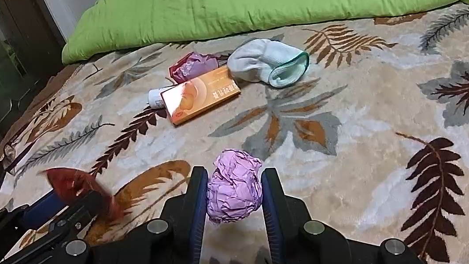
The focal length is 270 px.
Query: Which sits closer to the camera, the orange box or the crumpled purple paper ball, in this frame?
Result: crumpled purple paper ball
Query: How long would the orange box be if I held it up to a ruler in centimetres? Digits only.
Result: 9.8
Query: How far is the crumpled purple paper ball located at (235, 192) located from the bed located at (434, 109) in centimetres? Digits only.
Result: 25.5
